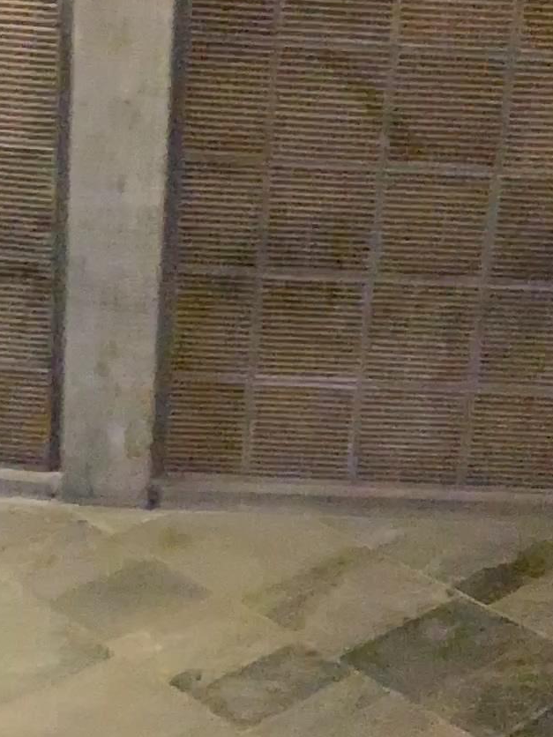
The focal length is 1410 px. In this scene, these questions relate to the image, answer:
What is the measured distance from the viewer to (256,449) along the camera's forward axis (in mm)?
3235

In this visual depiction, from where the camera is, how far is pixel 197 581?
2925mm

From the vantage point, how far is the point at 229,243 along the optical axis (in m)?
3.06

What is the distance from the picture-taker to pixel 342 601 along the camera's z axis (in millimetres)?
2900

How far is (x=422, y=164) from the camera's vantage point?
3.02 metres

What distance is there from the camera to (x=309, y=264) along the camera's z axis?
309cm

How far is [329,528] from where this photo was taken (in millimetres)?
3201

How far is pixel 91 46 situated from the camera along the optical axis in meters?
2.88

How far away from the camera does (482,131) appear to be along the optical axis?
118 inches
